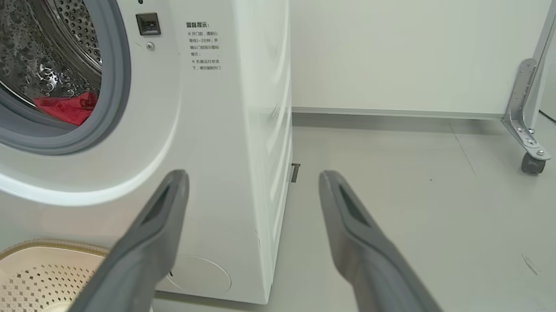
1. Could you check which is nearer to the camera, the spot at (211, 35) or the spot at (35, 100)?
That would be the spot at (211, 35).
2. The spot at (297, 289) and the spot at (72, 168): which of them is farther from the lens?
The spot at (297, 289) lies farther out.
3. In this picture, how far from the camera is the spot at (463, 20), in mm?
The spot at (463, 20) sits about 804 mm away.
